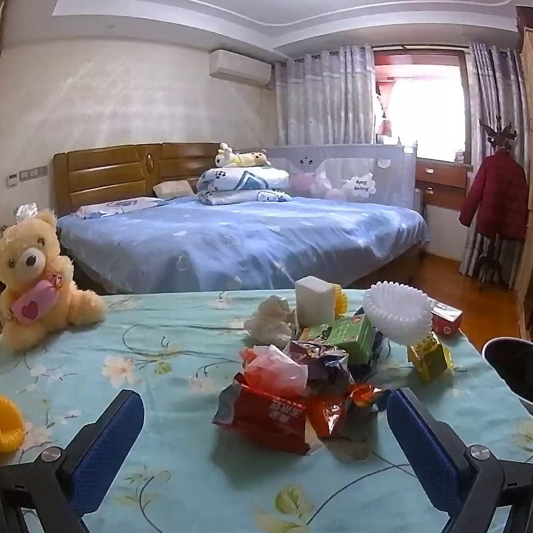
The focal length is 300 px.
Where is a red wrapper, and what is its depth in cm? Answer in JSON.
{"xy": [267, 417], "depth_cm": 22.9}
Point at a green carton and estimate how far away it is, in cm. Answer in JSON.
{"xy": [346, 336], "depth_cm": 30.6}
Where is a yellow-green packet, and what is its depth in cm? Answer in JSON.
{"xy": [429, 357], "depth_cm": 29.3}
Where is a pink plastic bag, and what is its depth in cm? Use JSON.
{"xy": [279, 369], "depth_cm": 24.0}
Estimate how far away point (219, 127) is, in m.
2.536
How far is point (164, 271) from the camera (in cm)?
64.6
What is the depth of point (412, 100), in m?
2.093
